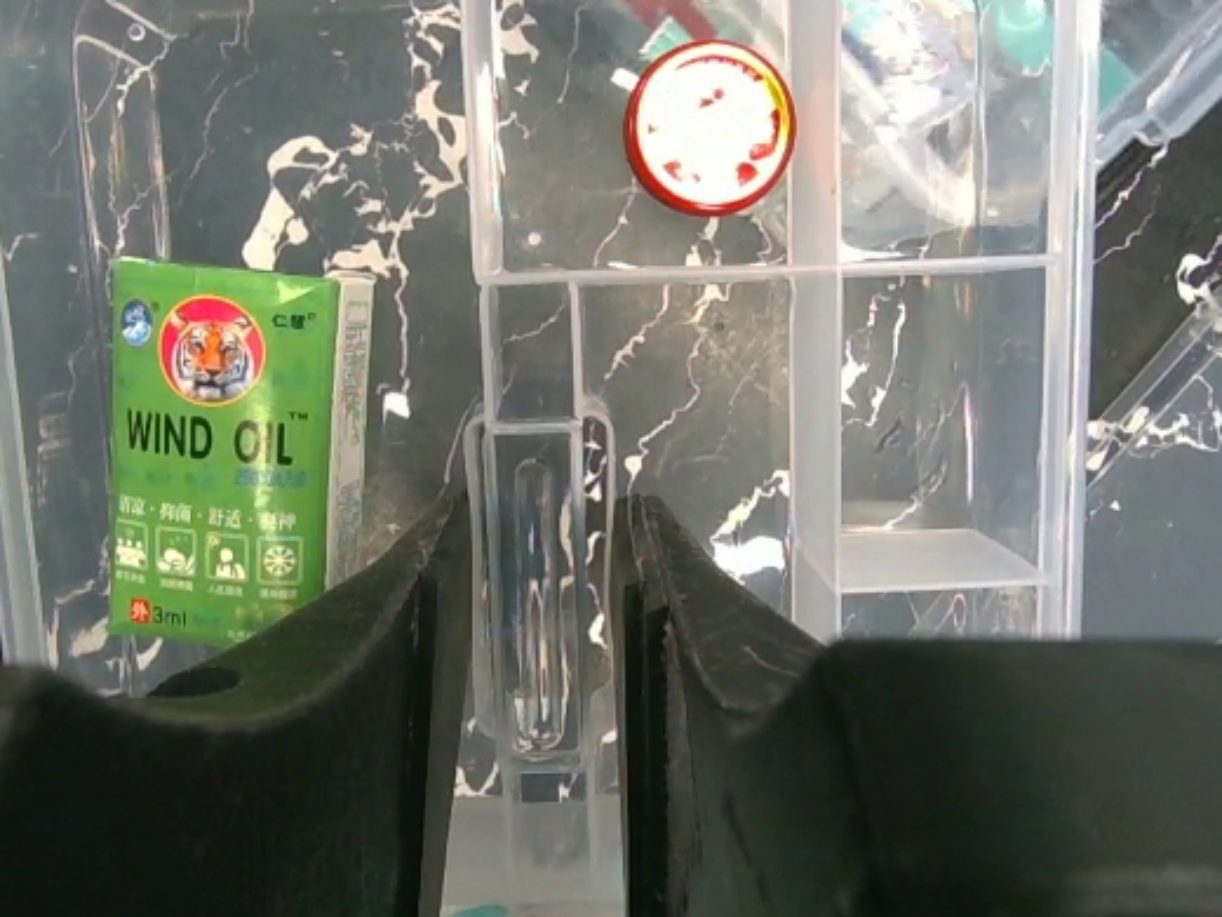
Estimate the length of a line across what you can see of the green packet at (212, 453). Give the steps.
Physical size ≈ 3.4 cm
Edges: (114, 448), (362, 461)
Size in pixels = √((362 - 114)² + (461 - 448)²) = 248 px
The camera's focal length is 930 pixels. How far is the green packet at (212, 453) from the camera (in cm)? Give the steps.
Depth = focal length × physical size / size in pixels = 930 × 3.4 / 248 = 12.8 cm
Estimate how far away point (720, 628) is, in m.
0.088
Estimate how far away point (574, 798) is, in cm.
15.4
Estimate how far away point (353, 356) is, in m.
0.135
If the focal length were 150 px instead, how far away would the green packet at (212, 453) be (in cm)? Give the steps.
Depth = focal length × physical size / size in pixels = 150 × 3.4 / 248 = 2.1 cm
